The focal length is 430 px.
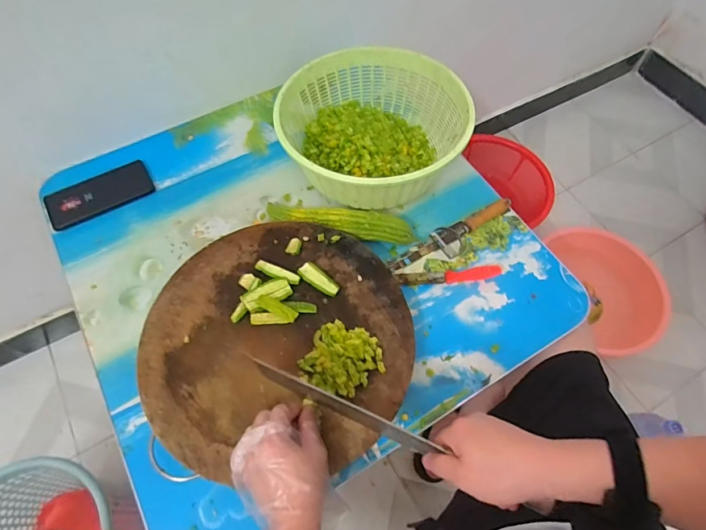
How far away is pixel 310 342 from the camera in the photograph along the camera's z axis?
0.55m

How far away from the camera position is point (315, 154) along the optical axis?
705 mm

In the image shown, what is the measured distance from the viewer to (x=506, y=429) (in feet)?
1.25

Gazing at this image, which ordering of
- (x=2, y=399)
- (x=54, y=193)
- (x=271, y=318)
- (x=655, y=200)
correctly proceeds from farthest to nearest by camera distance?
(x=655, y=200) → (x=2, y=399) → (x=54, y=193) → (x=271, y=318)

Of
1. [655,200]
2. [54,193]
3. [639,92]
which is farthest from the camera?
[639,92]

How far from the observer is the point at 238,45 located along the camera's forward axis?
798mm

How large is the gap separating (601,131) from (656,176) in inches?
8.22

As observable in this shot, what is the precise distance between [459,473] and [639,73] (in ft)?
5.13

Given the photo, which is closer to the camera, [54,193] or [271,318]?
[271,318]

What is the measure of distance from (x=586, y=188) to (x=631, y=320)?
0.42m

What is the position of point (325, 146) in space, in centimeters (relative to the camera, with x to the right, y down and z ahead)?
(-4.6, -19.6, 70.4)

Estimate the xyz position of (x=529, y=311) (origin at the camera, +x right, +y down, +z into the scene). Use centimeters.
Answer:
(25.5, 6.8, 61.6)

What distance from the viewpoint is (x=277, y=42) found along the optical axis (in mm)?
836

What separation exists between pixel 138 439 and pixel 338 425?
0.837ft

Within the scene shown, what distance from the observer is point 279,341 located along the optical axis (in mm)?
544

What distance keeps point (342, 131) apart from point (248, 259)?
0.27 metres

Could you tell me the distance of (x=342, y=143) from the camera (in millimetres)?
685

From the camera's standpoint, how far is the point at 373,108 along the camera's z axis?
2.490ft

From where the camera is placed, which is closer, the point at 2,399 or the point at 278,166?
the point at 278,166

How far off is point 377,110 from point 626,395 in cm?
88.7

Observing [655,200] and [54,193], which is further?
[655,200]

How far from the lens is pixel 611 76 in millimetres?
1389

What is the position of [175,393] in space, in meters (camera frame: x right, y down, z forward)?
(-0.214, 0.155, 0.512)
